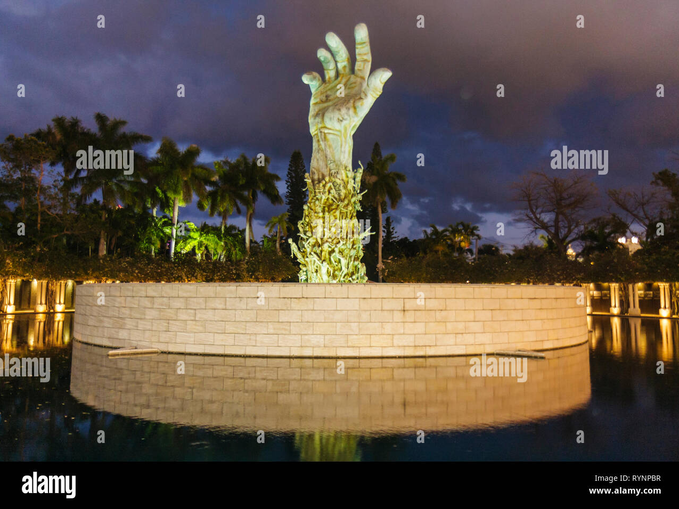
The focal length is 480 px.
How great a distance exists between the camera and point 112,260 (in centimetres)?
2855

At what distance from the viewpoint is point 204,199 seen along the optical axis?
38.3 metres

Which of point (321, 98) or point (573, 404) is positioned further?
point (321, 98)

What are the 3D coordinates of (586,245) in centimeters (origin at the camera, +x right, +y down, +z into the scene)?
(1993, -75, 3845)

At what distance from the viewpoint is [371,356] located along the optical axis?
9912mm

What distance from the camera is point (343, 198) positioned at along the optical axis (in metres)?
14.4

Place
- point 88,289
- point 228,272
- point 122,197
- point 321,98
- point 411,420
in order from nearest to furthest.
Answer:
point 411,420
point 88,289
point 321,98
point 228,272
point 122,197

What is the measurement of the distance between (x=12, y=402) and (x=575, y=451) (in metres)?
6.96

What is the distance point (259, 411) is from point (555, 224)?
3366 centimetres

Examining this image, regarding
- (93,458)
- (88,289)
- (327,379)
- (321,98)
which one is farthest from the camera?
(321,98)

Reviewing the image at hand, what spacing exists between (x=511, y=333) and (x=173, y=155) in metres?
30.8

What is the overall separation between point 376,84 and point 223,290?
8.27 metres

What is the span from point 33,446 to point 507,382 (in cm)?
654

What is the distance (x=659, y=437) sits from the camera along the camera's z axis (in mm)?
4995

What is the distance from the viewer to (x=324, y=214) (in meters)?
14.2

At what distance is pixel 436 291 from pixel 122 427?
6.87 meters

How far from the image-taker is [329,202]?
14.2m

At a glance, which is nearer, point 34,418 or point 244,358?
point 34,418

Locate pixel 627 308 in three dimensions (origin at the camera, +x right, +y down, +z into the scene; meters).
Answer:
(17.14, 3.19, 28.42)

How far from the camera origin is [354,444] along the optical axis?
4.68 meters

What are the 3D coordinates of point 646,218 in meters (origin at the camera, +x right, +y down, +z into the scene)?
(20.78, -2.47, 32.23)

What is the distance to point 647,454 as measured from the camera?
447 centimetres

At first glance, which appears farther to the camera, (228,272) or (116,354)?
(228,272)
